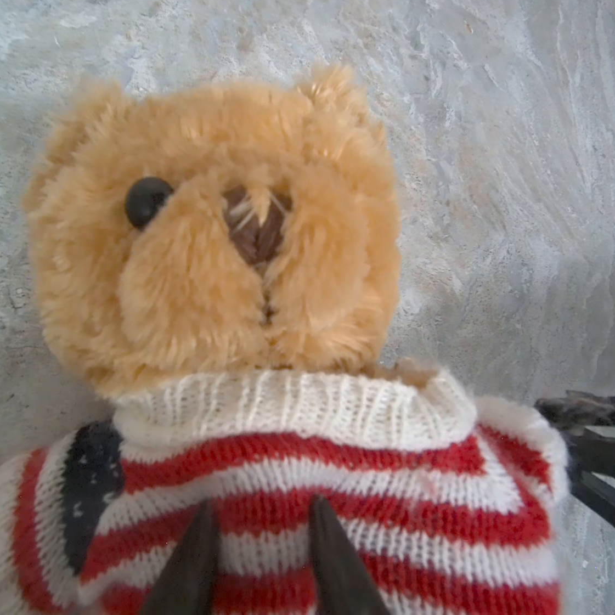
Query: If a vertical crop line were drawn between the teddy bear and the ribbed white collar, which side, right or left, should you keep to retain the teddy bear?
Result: left
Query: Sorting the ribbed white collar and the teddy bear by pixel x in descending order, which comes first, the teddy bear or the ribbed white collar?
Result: the ribbed white collar
